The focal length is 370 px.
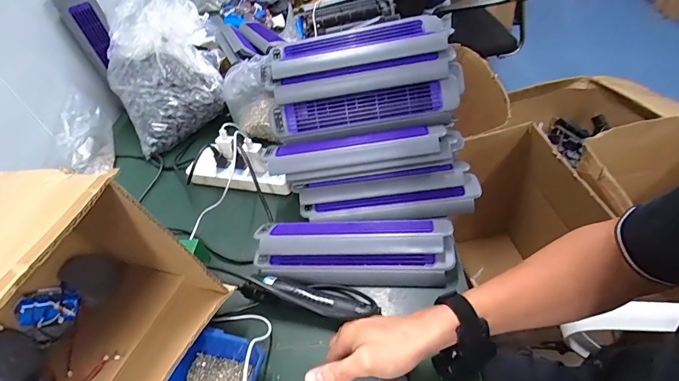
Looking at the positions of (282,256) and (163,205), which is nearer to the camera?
(282,256)

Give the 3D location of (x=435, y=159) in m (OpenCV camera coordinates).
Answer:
(0.154, -0.050, 0.591)

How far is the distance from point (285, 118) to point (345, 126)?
99mm

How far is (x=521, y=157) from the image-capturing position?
3.541 ft

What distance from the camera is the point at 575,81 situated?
5.510 feet

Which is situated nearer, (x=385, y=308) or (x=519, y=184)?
(x=385, y=308)

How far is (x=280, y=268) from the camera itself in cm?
56.0

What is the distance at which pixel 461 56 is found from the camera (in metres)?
1.38

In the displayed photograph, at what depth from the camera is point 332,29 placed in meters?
1.13

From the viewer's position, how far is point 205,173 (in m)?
0.79

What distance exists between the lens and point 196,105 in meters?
0.84

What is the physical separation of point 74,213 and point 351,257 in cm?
34.3

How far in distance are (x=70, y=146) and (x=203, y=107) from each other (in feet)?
0.92

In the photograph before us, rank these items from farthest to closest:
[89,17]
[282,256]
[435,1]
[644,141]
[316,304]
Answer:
[435,1] > [644,141] > [89,17] > [282,256] > [316,304]

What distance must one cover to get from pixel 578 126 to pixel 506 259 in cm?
86.3

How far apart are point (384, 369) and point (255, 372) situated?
0.562ft

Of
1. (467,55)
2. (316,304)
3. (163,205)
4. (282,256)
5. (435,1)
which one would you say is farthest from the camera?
(435,1)

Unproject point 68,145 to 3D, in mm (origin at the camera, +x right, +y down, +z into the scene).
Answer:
(-561, -93, 761)

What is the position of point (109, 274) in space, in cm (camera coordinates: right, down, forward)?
(-36.4, 13.4, 58.2)

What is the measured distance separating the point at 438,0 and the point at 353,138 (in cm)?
125.2

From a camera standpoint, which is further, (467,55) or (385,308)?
(467,55)

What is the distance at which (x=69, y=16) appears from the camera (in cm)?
86.7

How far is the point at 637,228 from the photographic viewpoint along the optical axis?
1.221 feet
